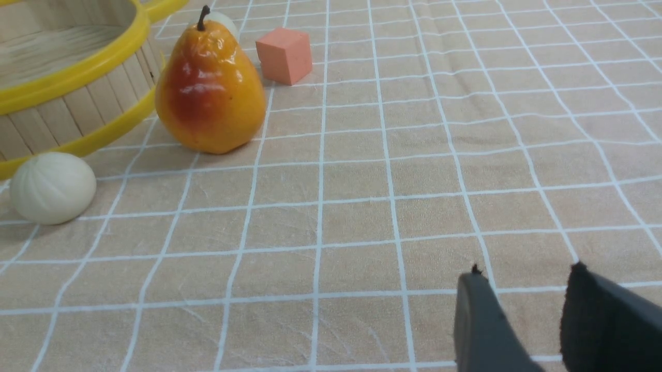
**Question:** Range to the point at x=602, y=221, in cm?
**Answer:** ~29.2 cm

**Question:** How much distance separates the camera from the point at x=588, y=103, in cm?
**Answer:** ~38.6 cm

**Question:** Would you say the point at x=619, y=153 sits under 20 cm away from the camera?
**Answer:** no

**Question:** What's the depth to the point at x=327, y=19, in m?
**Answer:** ~0.565 m

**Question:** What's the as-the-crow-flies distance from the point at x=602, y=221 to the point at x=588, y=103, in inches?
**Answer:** ~5.4 in

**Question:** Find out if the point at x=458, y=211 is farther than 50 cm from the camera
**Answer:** no

